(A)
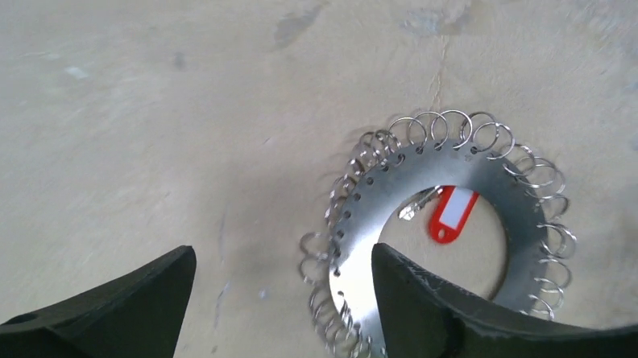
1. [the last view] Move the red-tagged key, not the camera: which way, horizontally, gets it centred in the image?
left
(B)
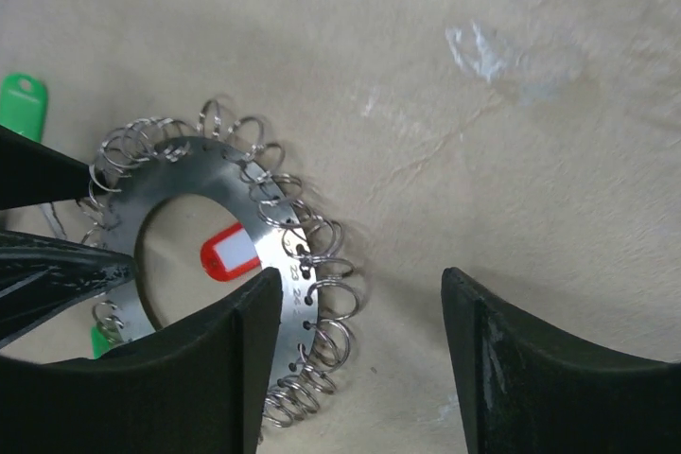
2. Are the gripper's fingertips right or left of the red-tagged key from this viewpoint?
right
